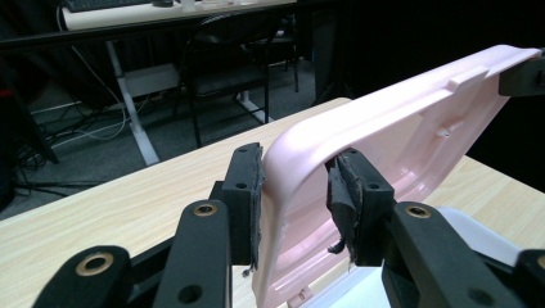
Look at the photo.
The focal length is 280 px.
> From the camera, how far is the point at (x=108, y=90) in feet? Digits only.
6
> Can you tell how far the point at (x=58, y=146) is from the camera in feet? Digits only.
5
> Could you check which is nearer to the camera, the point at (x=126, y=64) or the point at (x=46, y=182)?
point at (x=46, y=182)
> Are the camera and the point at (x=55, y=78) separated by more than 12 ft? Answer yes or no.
No.
